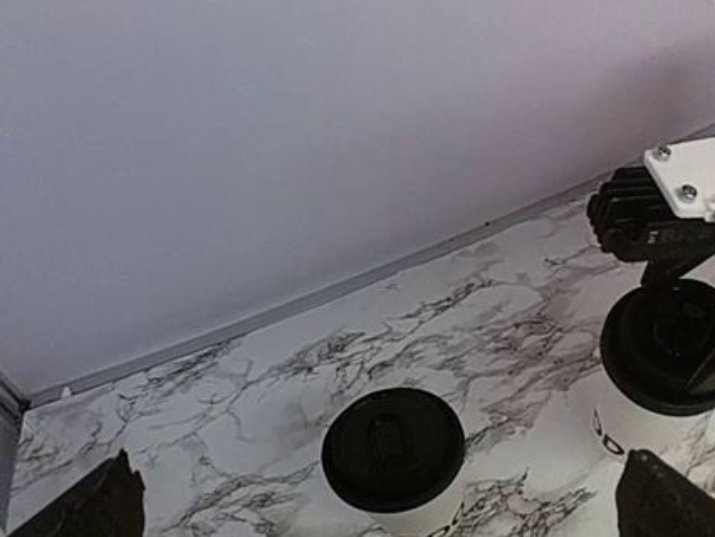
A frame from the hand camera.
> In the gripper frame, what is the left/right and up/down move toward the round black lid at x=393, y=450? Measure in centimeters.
right by 1.1cm, down by 17.9cm
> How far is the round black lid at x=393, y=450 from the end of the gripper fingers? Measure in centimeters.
24.3cm
